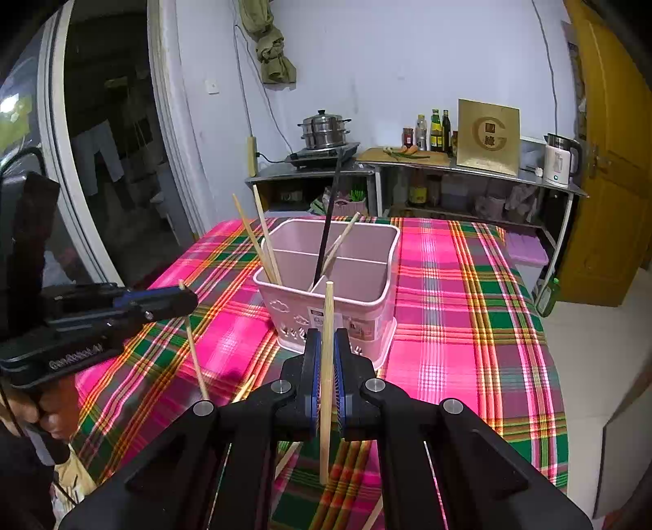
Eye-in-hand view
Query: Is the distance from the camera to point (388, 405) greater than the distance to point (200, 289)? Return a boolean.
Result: false
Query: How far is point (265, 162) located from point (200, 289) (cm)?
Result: 121.2 centimeters
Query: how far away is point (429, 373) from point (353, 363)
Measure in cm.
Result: 21.6 centimeters
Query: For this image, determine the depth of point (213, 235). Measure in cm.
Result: 67.4 centimeters
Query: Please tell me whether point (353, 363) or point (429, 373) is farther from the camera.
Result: point (429, 373)
